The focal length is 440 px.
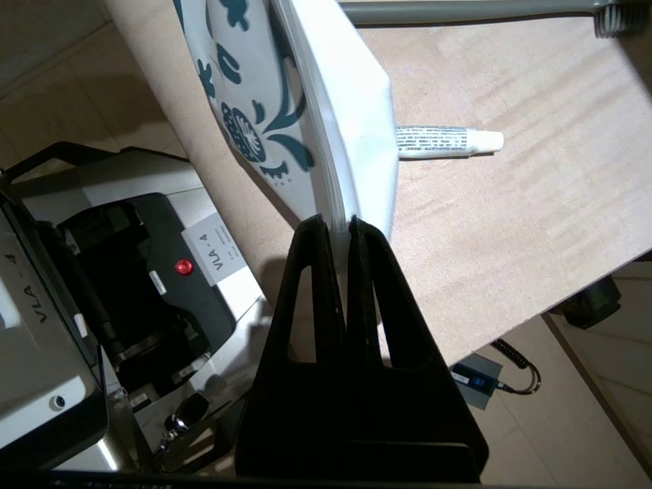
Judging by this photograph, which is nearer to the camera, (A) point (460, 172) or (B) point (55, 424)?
(A) point (460, 172)

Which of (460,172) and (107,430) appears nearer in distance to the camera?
(460,172)

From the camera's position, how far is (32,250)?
36.5 centimetres

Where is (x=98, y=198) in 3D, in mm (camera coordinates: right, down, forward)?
(-395, -80, 731)

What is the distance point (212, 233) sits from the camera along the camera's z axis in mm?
734

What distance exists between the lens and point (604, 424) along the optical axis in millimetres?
1019

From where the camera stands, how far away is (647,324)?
71.9cm

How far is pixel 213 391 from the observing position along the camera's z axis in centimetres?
72.7

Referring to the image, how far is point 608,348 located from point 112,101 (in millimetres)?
1193

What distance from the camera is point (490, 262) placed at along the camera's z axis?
0.213 meters

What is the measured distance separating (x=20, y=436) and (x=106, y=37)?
100.7 centimetres

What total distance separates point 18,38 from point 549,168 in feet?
4.162

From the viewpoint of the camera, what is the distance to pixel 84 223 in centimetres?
75.0

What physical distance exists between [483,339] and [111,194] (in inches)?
27.49

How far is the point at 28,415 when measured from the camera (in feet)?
1.044

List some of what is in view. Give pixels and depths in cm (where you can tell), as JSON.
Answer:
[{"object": "small white toothpaste tube", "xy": [447, 142], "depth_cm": 20.8}, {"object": "printed bag", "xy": [298, 102]}]

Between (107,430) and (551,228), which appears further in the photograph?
(107,430)

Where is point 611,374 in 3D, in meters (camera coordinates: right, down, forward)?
(0.576, 0.263, 0.912)
